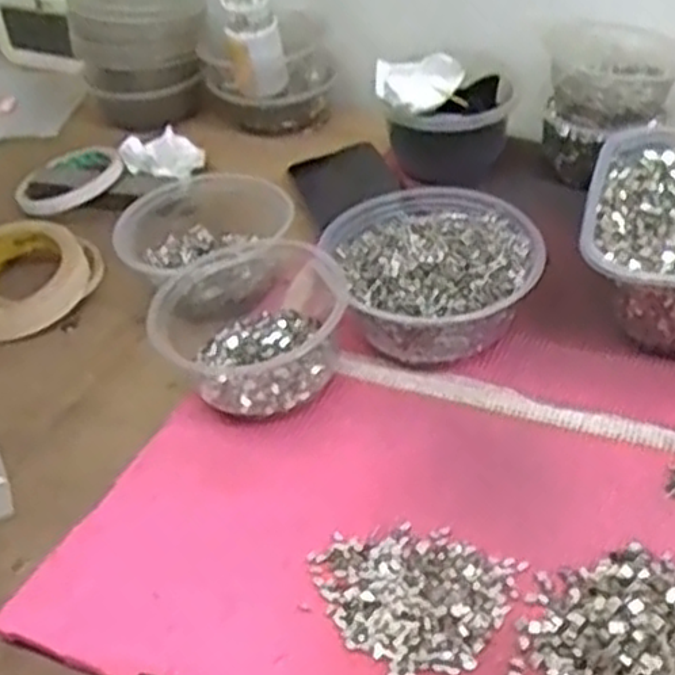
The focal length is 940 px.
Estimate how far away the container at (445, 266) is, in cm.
60.1
